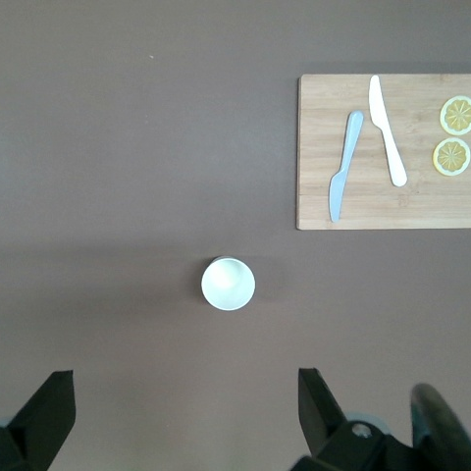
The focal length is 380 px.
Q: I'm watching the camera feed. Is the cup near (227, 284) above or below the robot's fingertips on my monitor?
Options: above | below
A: above
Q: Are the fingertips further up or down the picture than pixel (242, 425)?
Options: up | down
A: up
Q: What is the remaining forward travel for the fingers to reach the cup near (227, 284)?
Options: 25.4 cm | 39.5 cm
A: 39.5 cm
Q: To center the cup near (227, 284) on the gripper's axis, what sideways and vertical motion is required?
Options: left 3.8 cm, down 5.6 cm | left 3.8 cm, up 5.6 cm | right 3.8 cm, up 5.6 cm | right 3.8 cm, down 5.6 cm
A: right 3.8 cm, down 5.6 cm
